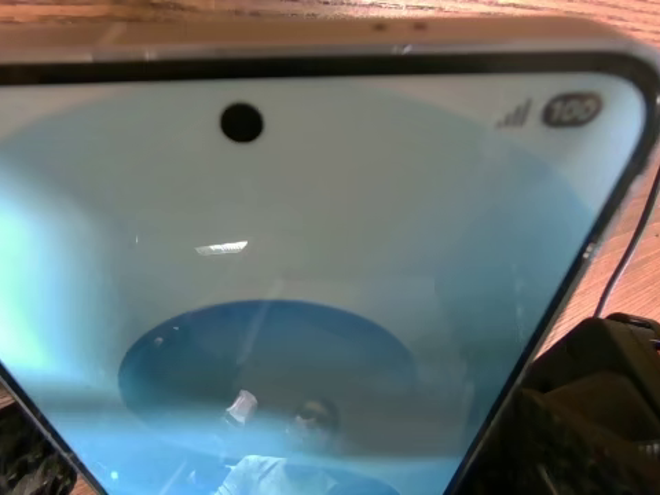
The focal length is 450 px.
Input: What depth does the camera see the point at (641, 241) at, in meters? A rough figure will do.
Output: about 0.31 meters
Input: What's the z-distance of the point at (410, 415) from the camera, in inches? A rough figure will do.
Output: about 3 inches
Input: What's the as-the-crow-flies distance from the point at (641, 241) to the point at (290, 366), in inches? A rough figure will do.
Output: about 13 inches
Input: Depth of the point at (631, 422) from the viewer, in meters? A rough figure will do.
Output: about 0.12 meters
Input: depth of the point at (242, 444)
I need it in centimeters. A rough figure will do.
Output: about 8 centimeters
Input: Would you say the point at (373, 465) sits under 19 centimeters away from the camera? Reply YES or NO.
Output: YES
